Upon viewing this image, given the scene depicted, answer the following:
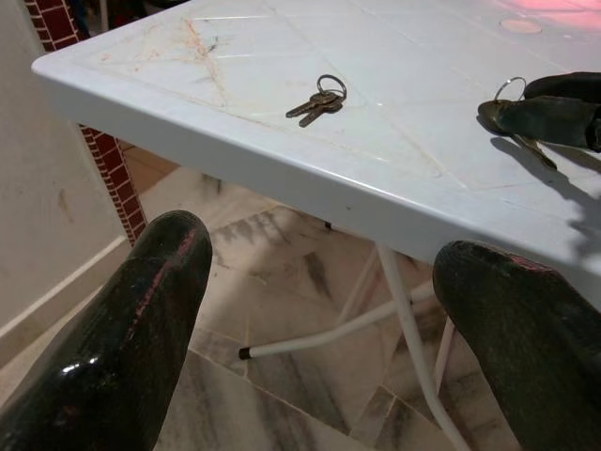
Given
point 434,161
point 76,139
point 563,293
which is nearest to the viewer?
point 563,293

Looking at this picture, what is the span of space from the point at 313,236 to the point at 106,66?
83.9 centimetres

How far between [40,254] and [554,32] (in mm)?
1018

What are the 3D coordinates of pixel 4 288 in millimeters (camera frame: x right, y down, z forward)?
(-640, 147, 809)

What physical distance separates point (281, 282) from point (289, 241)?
0.147 meters

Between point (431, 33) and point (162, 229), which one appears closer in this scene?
point (162, 229)

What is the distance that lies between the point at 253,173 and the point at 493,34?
0.355 metres

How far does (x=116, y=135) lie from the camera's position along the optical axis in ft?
1.066

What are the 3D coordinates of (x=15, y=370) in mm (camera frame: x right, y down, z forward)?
(-646, 337, 848)

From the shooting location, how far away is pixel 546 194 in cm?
23.6

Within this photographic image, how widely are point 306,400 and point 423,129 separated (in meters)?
0.729

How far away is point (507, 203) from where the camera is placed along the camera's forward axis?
9.00 inches

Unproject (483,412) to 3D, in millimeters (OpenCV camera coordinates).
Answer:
(399, 427, 842)

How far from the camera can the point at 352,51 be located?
0.383m

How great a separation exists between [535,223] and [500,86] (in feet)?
0.592

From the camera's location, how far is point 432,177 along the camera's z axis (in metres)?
0.245

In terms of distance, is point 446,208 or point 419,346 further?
point 419,346

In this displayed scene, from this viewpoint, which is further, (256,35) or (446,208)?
(256,35)

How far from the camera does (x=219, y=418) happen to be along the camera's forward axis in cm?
81.4

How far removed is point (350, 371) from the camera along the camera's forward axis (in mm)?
877

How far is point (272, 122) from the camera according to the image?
0.284m

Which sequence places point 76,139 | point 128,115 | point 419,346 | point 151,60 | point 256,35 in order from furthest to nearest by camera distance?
point 76,139 > point 419,346 > point 256,35 > point 151,60 > point 128,115

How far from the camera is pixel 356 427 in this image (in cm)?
81.1
